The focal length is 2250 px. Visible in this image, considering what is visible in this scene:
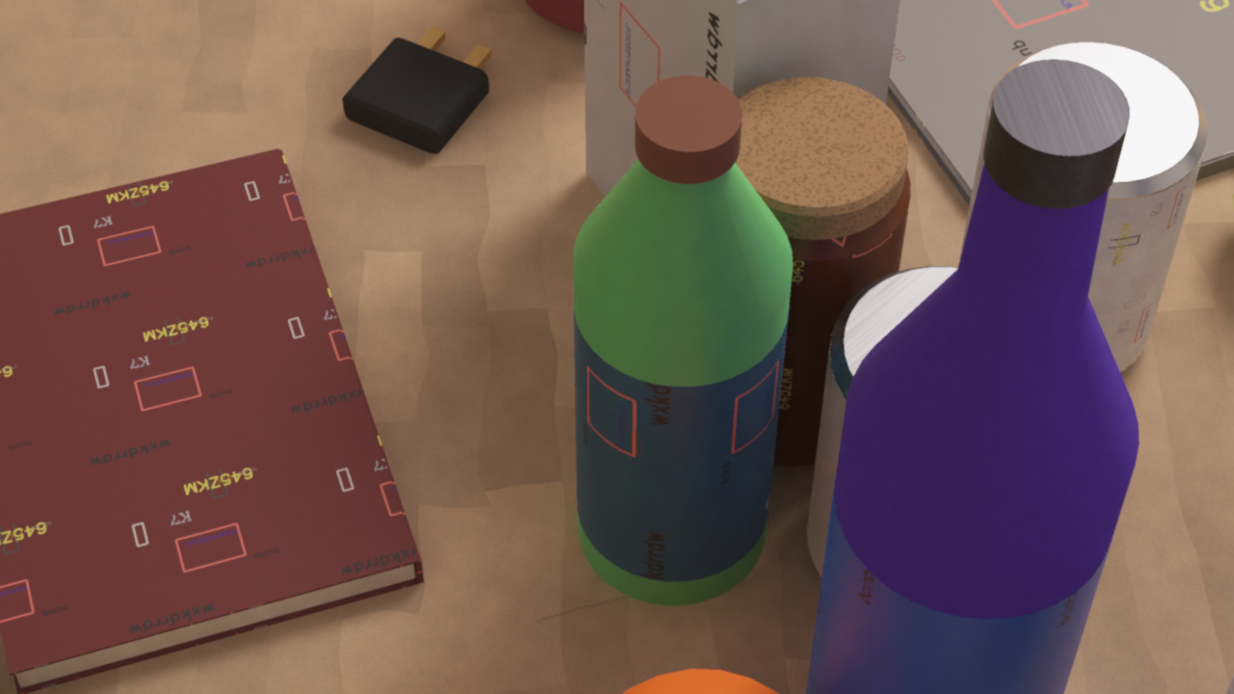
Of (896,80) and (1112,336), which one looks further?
(896,80)

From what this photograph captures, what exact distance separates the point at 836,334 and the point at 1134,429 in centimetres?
14.5

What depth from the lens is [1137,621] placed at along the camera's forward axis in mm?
765

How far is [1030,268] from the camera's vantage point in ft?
1.69

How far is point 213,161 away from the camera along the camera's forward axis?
897 millimetres

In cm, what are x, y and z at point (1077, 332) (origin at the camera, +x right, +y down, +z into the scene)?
(11.0, -0.4, 54.0)

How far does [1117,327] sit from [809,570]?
141 mm

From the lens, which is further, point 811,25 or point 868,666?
point 811,25

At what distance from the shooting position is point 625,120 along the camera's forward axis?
32.80 inches

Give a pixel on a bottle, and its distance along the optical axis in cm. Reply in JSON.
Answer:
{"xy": [679, 356], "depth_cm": 66.1}

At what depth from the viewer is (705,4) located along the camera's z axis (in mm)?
731

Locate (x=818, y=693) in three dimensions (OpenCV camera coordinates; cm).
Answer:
(6.0, 10.4, 67.5)

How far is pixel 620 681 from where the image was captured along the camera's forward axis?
749mm

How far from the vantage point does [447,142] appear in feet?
2.95

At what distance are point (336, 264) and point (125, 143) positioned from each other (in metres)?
0.11

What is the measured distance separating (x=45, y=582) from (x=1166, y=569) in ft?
1.25

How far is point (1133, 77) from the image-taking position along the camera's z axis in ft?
2.53

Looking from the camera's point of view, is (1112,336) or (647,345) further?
(1112,336)
